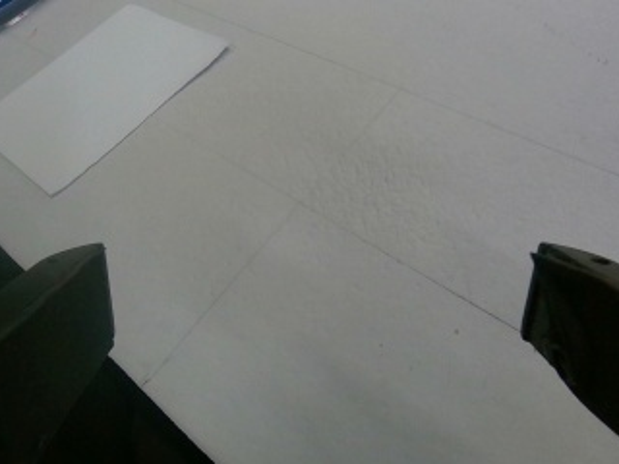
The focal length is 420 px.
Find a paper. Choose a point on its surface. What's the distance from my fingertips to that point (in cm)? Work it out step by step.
Where the fingertips would meet: at (311, 256), depth ~ 11.2 cm
Paper: at (74, 111), depth ~ 26.2 cm
Forward = object depth - fingertip depth = 26.2 - 11.2 = 15.0 cm
Right of the fingertips ~ -13.6 cm
Down from the fingertips ~ -8.2 cm
Distance = sqrt(forward**2 + right**2 + down**2) = sqrt(15.0**2 + (-13.6)**2 + (-8.2)**2) = 21.8 cm
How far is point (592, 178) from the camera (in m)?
0.192
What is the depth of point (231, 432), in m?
0.160
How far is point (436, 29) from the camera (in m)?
0.255
